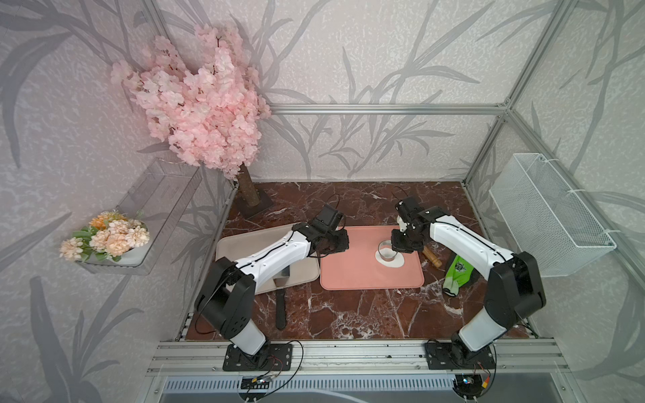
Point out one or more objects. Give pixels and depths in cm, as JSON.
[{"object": "peach flower bouquet", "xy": [111, 235], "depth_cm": 50.3}, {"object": "white wire mesh basket", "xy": [562, 238], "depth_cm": 60.9}, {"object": "pink cherry blossom tree", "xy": [211, 114], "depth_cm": 70.0}, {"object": "aluminium base rail", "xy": [170, 357], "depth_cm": 76.6}]
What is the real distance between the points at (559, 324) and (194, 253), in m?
1.281
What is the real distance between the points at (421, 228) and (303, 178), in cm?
76.3
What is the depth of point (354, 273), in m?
0.906
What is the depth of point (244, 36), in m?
0.787
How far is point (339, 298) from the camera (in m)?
0.872
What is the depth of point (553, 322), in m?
0.779
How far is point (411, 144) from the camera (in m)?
1.120
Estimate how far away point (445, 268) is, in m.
0.937
